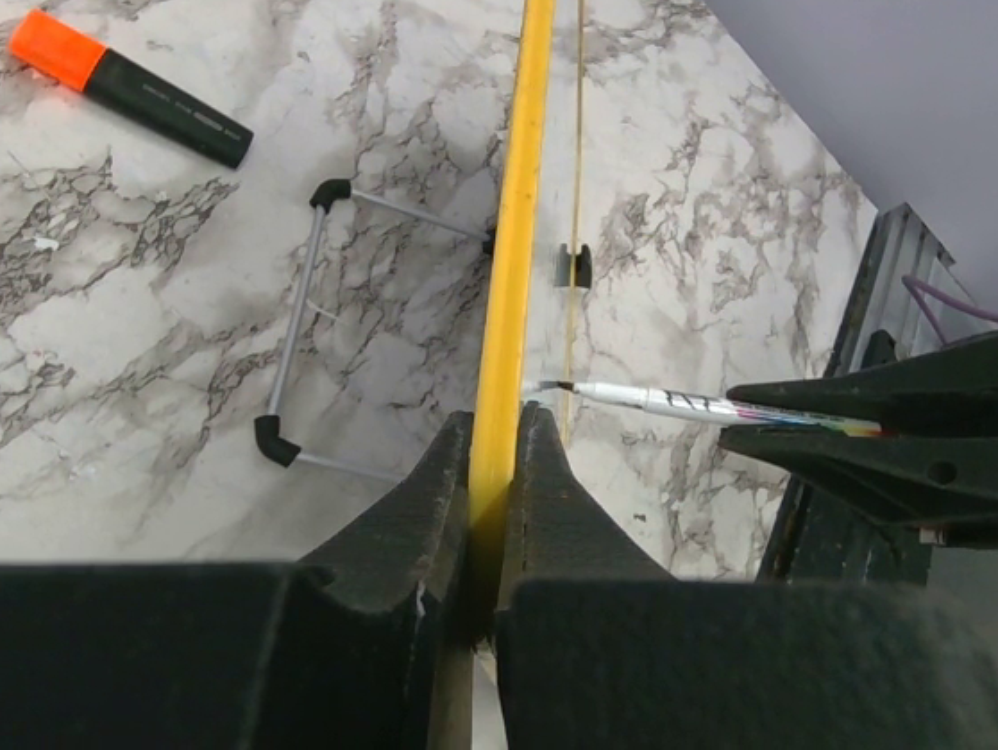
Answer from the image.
**The marker at (777, 417) would vanish from the frame earliest under a pan in which direction, right or left?**
left

**Sorting the image centre and the orange-capped highlighter at (67, 56) by x descending, which comes first, the centre or the object?**
the centre

**Suppose the robot picks up the orange-capped highlighter at (67, 56), then the marker at (777, 417). Which way does its hand move between the picks, left or right?**
right

**If this image were a map with north pointing down, which of the marker at (777, 417) or the orange-capped highlighter at (67, 56) would lie further north?**
the marker

